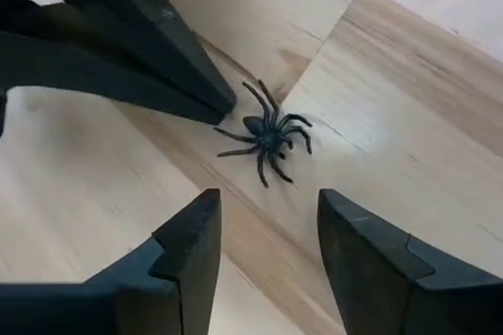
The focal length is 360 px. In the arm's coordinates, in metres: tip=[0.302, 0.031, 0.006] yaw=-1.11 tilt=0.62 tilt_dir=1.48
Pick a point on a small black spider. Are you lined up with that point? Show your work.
Small black spider: pixel (271, 130)
Where the gripper would land if lowered straight down: (291, 202)
Offset right in the picture ≈ -0.007 m
Offset up in the picture ≈ 0.024 m
Picture right, in the arm's axes = (cos(yaw), sin(yaw)) = (cos(-1.11), sin(-1.11)) = (0.445, -0.896)
Picture up, in the arm's axes = (-sin(yaw), cos(yaw)) = (0.896, 0.445)
Move = offset right × picture right + offset up × picture up = -0.007 × (0.445, -0.896) + 0.024 × (0.896, 0.445) = (0.018, 0.017) m
New position = tip + move = (0.302, 0.031) + (0.018, 0.017) = (0.320, 0.048) m
Distance to move = √(0.018² + 0.017²) = 0.025 m
Lined up (within 0.02 m)? 0.025 ≥ 0.02, so no
